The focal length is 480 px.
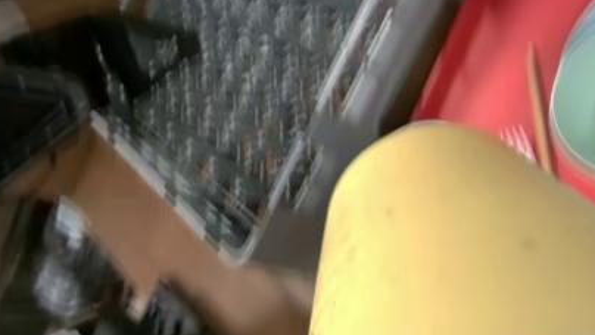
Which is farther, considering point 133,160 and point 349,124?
point 133,160

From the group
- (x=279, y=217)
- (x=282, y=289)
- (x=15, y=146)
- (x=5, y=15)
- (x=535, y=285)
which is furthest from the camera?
(x=282, y=289)

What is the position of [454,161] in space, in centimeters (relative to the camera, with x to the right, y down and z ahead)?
(3.3, -0.1, 10.0)

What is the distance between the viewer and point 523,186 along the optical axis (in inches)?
3.45

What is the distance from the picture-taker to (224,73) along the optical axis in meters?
0.650

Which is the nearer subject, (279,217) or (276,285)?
(279,217)

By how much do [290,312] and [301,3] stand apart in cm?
36.1

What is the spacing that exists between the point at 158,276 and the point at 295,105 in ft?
1.096

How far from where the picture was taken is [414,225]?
80 millimetres

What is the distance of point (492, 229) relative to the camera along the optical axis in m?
0.072

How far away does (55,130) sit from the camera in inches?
8.92

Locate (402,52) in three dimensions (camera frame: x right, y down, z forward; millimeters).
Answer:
(97, -105, 442)

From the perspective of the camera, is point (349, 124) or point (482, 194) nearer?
point (482, 194)

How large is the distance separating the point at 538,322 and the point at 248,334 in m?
0.534

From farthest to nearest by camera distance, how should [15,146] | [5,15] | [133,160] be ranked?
1. [133,160]
2. [5,15]
3. [15,146]

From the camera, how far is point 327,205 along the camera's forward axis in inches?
18.30

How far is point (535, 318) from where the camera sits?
5.3 centimetres

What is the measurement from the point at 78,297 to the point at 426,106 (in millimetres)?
1875

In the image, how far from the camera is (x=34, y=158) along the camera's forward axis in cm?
23.6

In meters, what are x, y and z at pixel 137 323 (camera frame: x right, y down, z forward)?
(-0.165, 0.161, 0.489)

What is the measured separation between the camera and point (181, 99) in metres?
0.705

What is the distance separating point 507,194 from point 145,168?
560mm

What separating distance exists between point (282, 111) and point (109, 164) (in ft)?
1.443
